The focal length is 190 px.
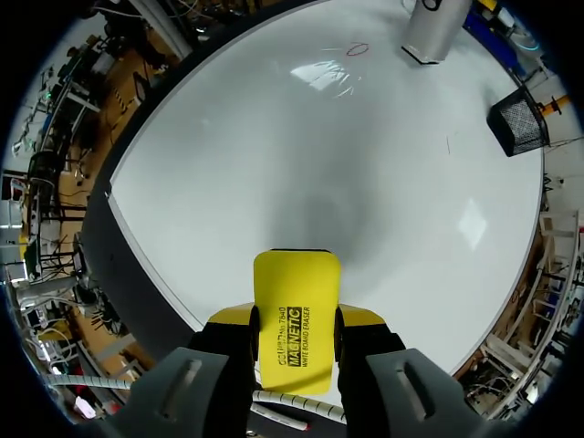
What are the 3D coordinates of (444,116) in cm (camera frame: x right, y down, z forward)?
(17.9, -12.9, 15.3)

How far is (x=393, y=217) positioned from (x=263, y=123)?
151mm

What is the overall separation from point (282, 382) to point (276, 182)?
0.15 m

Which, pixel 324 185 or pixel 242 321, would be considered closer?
pixel 242 321

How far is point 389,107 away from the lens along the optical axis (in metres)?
0.16

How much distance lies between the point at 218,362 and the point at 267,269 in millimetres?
54

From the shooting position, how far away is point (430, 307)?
0.510ft

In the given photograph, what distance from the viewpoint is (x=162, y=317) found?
0.17 metres

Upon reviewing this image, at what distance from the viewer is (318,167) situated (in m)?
0.16

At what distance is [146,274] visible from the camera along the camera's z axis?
176mm

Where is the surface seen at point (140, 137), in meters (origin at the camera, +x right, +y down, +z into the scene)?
(-0.214, -0.118, 0.179)

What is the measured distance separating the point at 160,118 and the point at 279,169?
18.8cm

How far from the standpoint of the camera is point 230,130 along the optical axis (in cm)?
16.9

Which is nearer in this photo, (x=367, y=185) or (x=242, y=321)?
(x=242, y=321)

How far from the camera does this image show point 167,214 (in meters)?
0.17

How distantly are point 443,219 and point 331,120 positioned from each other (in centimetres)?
14.9

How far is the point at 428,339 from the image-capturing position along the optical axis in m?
0.15

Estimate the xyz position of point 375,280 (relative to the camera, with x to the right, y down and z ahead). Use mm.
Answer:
(72, 52, 160)

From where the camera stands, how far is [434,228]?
0.16 m
